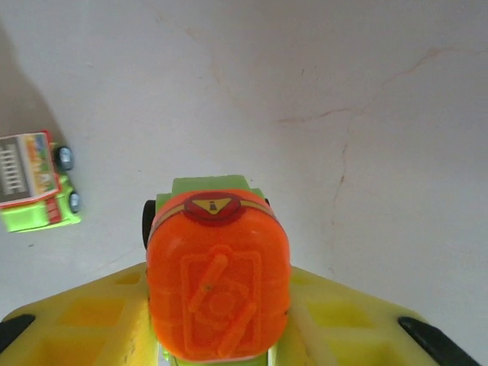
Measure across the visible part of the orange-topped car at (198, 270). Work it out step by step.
Actual size ≈ 2.8 cm
Endpoints: (147, 273), (289, 265)
Size in the image = √((289 − 147)² + (273 − 265)²) = 142 px
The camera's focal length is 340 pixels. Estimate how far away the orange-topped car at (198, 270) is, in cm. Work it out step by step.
Distance = focal length × actual size / size in the image = 340 × 2.8 / 142 = 6.7 cm
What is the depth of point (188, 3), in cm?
16.6
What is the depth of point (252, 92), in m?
0.170
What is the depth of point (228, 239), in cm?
6.4
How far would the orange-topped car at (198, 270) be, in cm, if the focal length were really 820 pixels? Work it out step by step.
Distance = focal length × actual size / size in the image = 820 × 2.8 / 142 = 16.2 cm
